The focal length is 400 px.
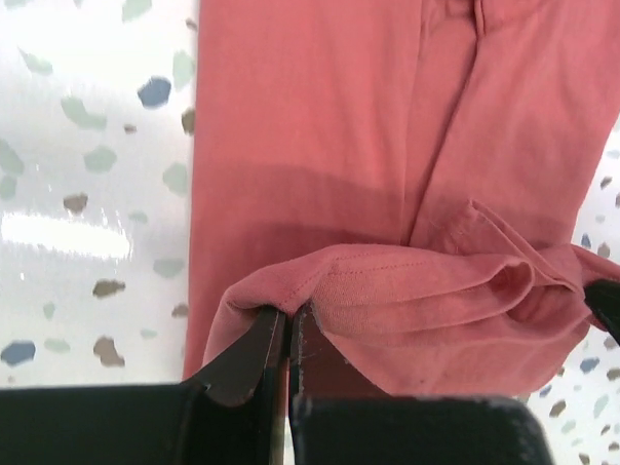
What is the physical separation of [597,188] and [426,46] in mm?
158

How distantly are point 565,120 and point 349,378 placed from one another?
24.2cm

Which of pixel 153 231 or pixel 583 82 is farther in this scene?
pixel 583 82

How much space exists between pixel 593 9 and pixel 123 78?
26.2 cm

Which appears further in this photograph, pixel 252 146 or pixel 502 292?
pixel 252 146

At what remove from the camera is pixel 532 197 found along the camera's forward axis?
244mm

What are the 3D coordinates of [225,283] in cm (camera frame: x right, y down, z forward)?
(-4.4, 2.7, 20.8)

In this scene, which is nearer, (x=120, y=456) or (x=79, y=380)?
(x=120, y=456)

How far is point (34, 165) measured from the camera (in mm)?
181

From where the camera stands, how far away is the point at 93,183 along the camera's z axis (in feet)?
0.618

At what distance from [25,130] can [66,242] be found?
5.3 centimetres

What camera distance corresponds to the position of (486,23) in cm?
21.7

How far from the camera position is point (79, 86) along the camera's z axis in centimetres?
17.8

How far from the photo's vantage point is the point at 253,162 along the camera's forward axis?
0.663 ft

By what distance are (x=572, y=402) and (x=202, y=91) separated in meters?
0.348

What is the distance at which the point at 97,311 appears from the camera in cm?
20.2

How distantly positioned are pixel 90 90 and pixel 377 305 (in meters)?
0.157

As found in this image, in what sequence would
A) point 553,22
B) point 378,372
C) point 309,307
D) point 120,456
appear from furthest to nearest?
point 553,22 > point 378,372 > point 309,307 > point 120,456

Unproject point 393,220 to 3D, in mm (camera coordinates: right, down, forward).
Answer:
(47, -7, 227)

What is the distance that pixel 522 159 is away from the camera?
0.783ft

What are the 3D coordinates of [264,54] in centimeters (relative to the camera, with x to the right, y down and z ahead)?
(-2.2, -8.6, 19.4)

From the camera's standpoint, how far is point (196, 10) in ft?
0.600

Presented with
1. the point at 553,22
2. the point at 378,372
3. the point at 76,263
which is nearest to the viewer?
the point at 378,372
